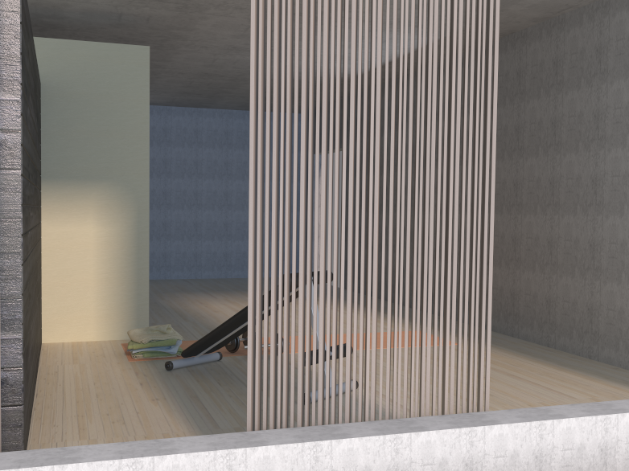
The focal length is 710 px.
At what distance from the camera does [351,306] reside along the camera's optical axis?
116 inches

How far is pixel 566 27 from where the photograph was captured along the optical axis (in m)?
5.91

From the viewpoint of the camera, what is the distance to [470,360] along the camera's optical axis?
313 centimetres

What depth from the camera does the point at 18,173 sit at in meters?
2.95

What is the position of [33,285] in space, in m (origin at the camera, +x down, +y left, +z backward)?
(0.29, 1.64, -4.09)

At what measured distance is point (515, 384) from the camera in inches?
187

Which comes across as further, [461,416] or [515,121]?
[515,121]

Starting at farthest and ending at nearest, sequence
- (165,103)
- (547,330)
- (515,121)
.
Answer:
(165,103)
(515,121)
(547,330)

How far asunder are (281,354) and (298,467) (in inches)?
17.4

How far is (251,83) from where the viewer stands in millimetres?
2752

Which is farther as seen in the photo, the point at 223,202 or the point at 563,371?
the point at 223,202

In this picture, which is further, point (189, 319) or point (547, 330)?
point (189, 319)

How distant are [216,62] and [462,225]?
546cm

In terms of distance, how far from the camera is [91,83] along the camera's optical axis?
590cm

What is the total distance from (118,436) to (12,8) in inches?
80.1

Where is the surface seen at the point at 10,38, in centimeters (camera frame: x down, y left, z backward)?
(-81, 126, -292)

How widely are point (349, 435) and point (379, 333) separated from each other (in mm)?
3905

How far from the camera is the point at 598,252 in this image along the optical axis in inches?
218

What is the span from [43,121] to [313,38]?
12.1 ft

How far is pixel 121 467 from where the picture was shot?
243 centimetres

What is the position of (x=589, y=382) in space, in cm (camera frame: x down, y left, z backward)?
(99, -184, -485)

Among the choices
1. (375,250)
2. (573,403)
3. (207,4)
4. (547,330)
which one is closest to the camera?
(375,250)

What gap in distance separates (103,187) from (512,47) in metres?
3.87
